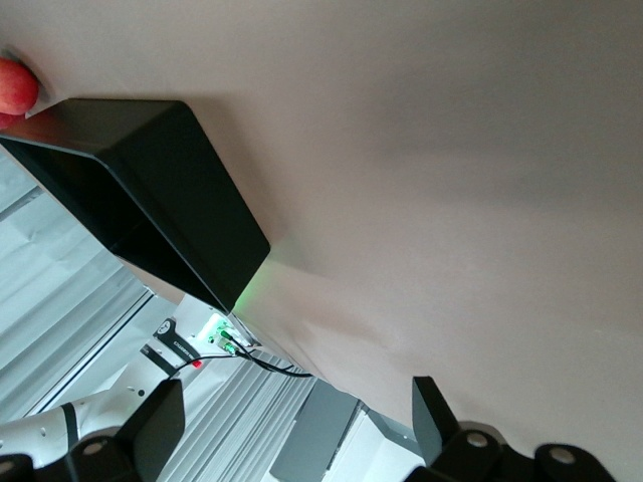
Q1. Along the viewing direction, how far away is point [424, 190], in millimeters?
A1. It's about 276 mm away.

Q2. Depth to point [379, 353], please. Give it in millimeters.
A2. Depth: 569 mm.

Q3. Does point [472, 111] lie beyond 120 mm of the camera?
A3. yes

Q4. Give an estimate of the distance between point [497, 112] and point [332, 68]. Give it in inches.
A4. About 4.1 in.

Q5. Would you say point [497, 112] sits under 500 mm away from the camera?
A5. yes

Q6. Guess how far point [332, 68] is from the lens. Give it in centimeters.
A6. Depth: 24.6 cm.

